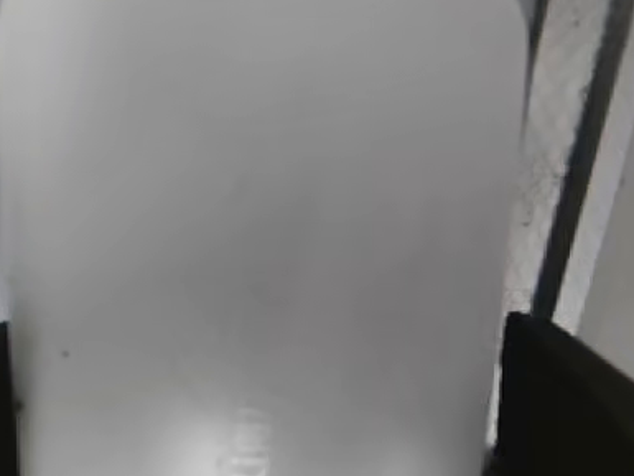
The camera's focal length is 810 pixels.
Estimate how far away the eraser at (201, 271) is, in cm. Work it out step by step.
Physical size ≈ 6.3 cm
Edge pixels: (9, 271), (503, 271)
Apparent size = 503 - 9 = 494 px
Depth = focal length × physical size / apparent size = 810 × 6.3 / 494 = 10.3 cm
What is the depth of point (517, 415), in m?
0.11
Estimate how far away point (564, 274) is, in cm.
13.3
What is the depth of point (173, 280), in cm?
10.1
